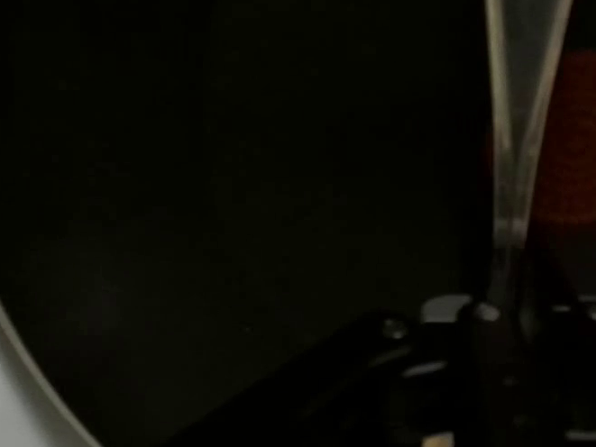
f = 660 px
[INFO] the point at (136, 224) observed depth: 17 cm.
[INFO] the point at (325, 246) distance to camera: 17 cm.
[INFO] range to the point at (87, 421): 17 cm.
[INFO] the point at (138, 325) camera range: 17 cm.
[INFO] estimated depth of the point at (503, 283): 14 cm.
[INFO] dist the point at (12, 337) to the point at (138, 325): 3 cm.
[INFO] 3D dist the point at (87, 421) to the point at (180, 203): 6 cm.
